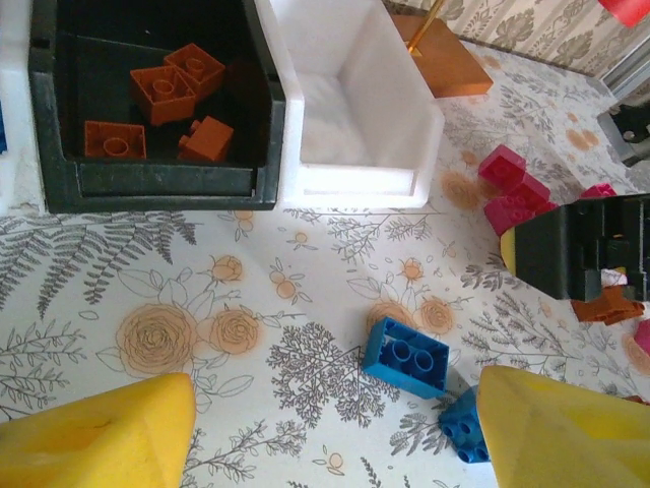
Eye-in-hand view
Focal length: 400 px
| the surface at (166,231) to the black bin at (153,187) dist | 1.5 in |
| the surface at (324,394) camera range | 9.0 in |
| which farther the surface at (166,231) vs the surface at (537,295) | the surface at (537,295) |
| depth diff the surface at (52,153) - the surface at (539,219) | -2.8 in |
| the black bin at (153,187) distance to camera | 8.4 in |
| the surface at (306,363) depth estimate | 9.2 in |
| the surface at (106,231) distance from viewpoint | 9.0 in |
